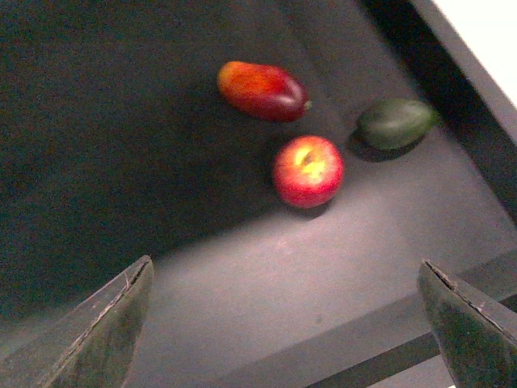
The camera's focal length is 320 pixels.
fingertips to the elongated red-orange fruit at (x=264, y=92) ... 0.333m
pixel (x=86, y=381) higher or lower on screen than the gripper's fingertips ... lower
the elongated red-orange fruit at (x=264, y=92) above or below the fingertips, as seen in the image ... above
